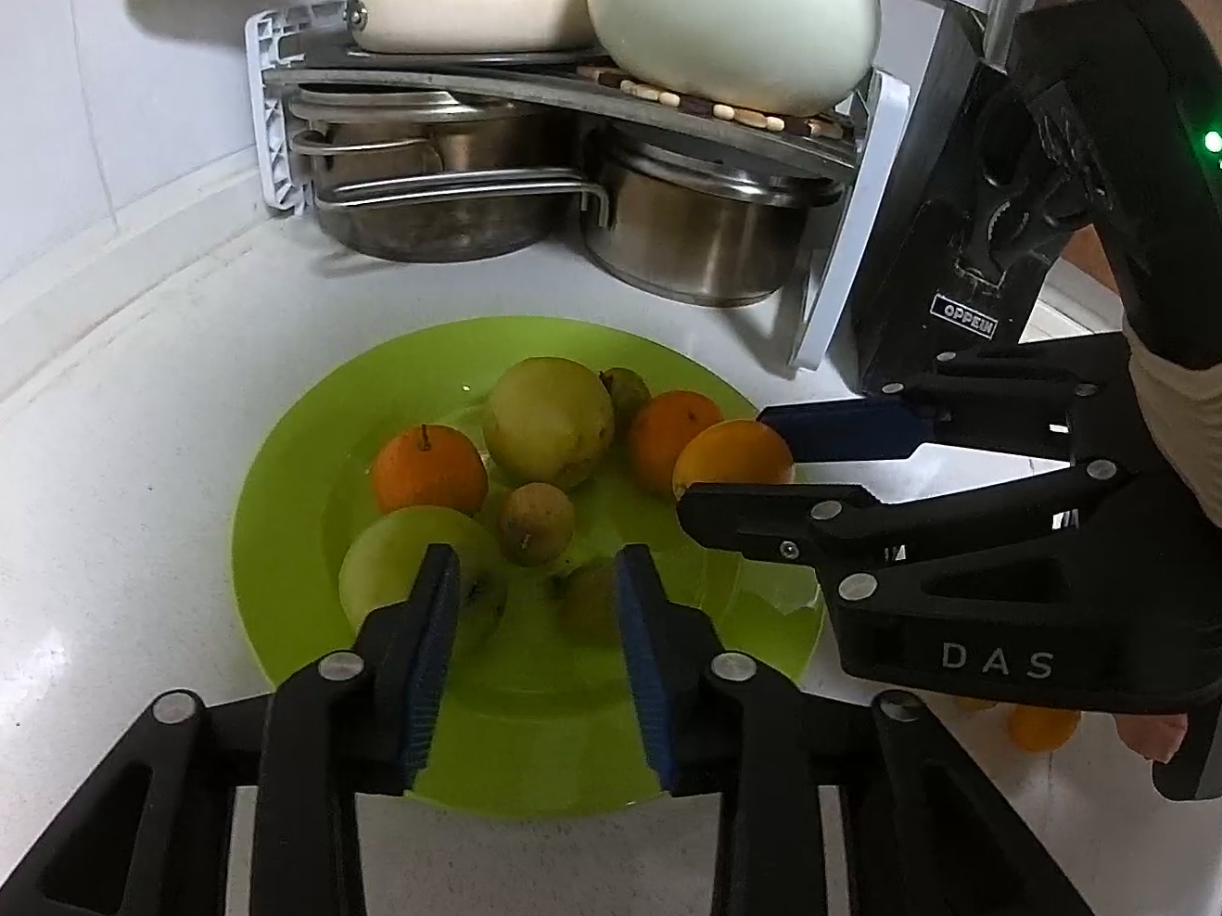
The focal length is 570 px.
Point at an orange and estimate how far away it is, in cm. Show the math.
Pixel: (427, 465)
Edge pixels: (370, 468), (484, 469)
Size in pixels = sqrt((484 - 370)^2 + (469 - 468)^2) = 114 px
Actual size ≈ 4.0 cm
Distance from the camera = focal length * actual size / size in pixels = 570 * 4.0 / 114 = 20.0 cm
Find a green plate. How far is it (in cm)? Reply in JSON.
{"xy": [535, 733], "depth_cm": 14.8}
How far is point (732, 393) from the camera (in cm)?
25.2
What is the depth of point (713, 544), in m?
0.140
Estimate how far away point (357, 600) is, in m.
0.145
